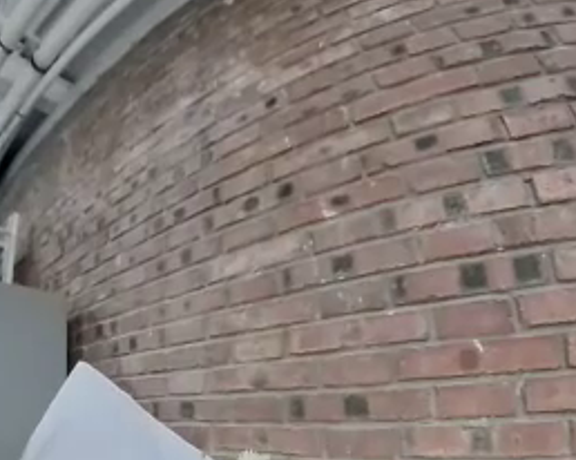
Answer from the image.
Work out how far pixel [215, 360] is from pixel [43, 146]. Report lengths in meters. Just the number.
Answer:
1.57
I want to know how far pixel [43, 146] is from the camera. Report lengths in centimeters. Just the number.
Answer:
152
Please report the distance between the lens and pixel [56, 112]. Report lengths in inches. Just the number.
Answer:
61
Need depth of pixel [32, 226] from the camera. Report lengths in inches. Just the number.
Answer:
51
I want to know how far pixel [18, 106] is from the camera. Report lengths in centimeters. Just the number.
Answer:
129
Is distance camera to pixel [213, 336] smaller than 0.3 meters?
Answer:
no
